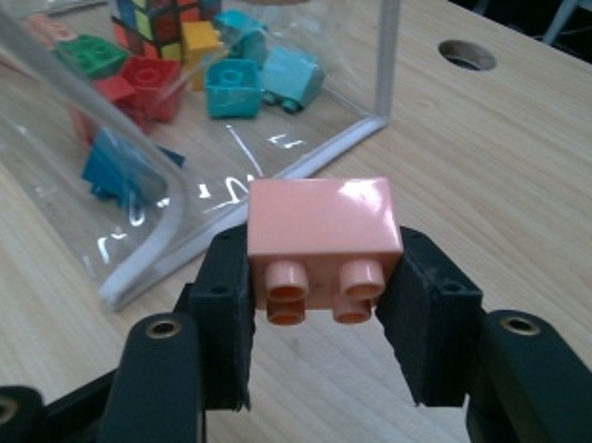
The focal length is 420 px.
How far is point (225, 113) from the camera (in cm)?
25.1
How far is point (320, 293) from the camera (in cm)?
9.3
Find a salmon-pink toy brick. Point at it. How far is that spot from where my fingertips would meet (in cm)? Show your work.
Where the fingertips would meet: pixel (315, 252), depth ≈ 11.2 cm
Salmon-pink toy brick: pixel (324, 234), depth ≈ 8.6 cm
Ahead = object depth − fingertip depth = 8.6 − 11.2 = -2.6 cm
Right of the fingertips ≈ 0.0 cm
Down from the fingertips ≈ -0.5 cm
Distance = √(ahead² + right² + down²) = √((-2.6)² + 0.0² + (-0.5)²) = 2.6 cm
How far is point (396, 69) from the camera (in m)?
0.319
